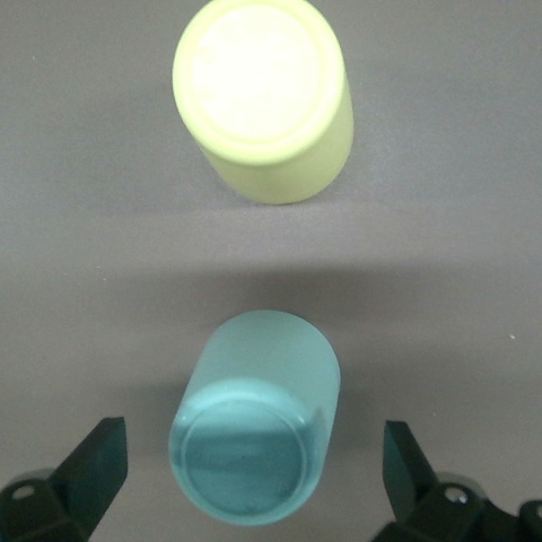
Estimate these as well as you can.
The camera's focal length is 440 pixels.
Operator: Sideways adjustment for the yellow cup @ (261, 93)?
Robot: Right by 0.2 cm
Operator: Q: Based on the wrist camera image, which vertical direction must the end effector shift to point directly at the yellow cup @ (261, 93)?
Robot: Up
Operator: At what distance from the camera does the yellow cup @ (261, 93) appear?
Robot: 13.9 cm
